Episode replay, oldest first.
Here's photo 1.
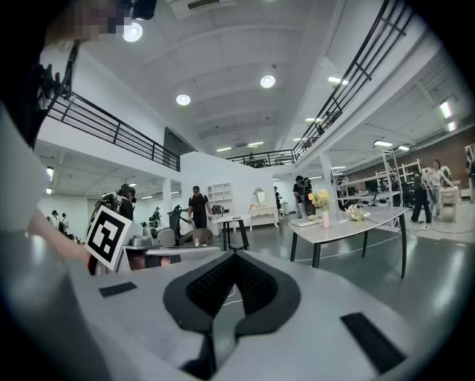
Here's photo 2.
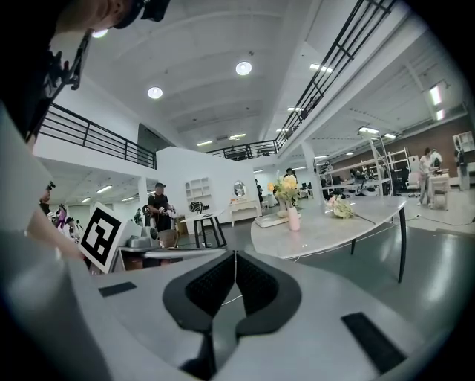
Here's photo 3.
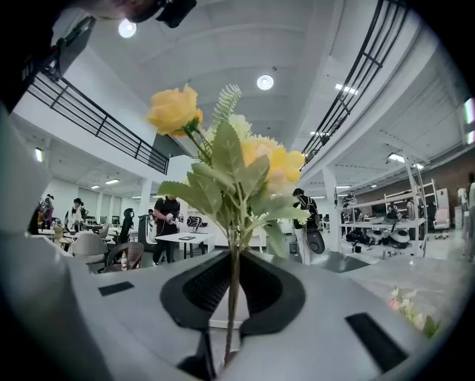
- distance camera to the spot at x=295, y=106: 3.68 m
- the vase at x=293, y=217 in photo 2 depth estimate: 0.52 m
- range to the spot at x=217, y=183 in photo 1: 4.35 m
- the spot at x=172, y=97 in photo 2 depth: 3.79 m
